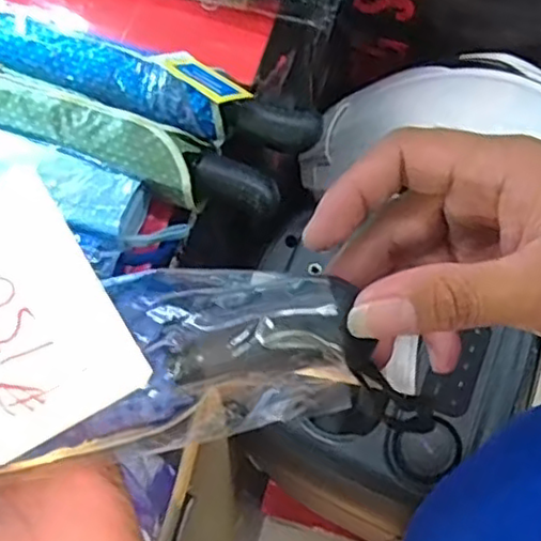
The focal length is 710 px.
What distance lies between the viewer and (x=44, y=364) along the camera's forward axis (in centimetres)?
24.3

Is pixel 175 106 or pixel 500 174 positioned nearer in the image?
pixel 500 174

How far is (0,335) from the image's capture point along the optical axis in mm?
246

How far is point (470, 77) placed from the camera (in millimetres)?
706

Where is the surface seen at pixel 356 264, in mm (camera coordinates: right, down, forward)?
(34, -2, 278)

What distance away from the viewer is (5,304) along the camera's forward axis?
0.247 metres

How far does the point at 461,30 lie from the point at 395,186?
606 millimetres

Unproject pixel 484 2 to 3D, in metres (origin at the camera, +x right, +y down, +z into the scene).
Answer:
(0.224, -0.279, 0.755)

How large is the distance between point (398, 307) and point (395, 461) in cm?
27.8

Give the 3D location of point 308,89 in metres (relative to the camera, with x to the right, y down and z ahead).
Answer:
(0.043, -0.202, 0.805)

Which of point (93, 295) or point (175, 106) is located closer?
point (93, 295)

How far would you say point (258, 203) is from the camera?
553 mm

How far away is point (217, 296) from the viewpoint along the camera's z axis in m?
0.256

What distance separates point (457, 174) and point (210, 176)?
320 mm

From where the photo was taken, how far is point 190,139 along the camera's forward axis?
555 millimetres

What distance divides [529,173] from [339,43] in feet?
2.199

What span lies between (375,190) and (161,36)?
451mm

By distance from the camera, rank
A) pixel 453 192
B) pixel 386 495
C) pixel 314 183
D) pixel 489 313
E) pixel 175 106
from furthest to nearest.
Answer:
pixel 314 183 > pixel 175 106 > pixel 386 495 > pixel 453 192 > pixel 489 313

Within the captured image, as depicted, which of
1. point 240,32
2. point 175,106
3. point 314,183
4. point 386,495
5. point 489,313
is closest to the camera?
point 489,313

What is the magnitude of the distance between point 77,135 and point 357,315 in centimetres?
37.3

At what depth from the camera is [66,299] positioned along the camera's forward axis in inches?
9.54

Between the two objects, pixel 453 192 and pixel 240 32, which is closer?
pixel 453 192

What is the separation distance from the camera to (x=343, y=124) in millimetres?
773
